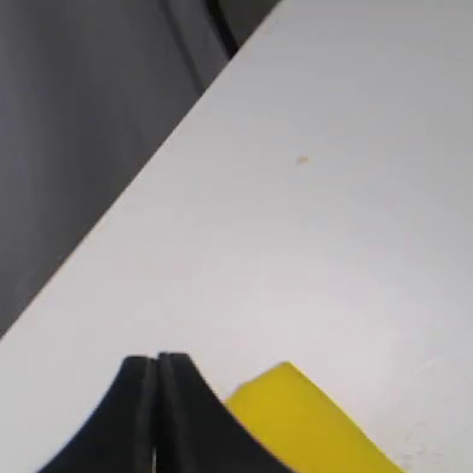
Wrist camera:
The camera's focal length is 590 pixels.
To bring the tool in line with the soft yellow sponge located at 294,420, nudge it right.
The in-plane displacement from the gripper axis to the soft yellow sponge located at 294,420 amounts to 6.2 centimeters to the right and 8.6 centimeters down.
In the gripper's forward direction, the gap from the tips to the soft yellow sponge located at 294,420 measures 12.3 centimeters.
